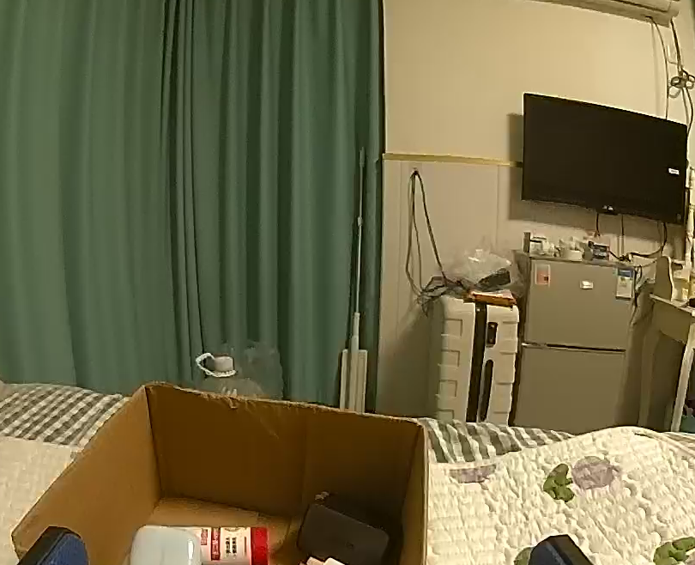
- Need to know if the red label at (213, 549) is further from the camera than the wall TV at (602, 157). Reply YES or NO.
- NO
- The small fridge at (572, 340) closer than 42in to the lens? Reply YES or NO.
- NO
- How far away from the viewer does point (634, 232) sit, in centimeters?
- From the viewpoint of this photo, point (634, 232) is 195.0cm away.
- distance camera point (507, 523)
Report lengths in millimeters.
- Point (507, 523) lies at roughly 392mm from the camera.
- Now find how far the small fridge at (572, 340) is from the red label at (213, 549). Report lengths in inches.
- The small fridge at (572, 340) lies at a distance from the red label at (213, 549) of about 63.8in.
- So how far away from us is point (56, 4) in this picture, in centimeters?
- Point (56, 4) lies at roughly 132.8cm from the camera.
